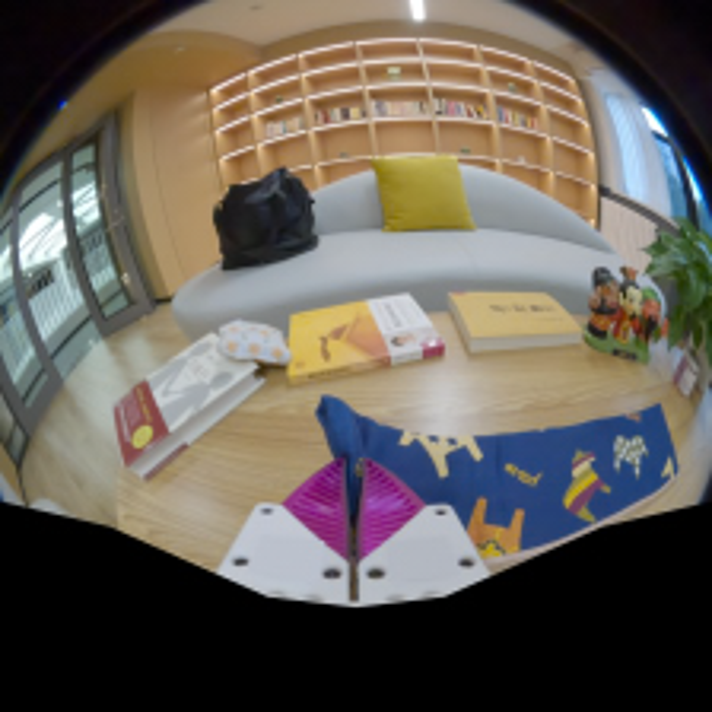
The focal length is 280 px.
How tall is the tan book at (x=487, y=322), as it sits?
0.027 metres

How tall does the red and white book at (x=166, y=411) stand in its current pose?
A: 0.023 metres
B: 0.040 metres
B

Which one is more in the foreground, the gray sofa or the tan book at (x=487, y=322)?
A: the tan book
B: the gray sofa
A

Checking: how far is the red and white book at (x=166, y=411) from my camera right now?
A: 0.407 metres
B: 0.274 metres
B

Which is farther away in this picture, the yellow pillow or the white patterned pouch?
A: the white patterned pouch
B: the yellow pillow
B

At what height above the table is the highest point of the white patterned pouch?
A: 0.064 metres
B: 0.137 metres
A

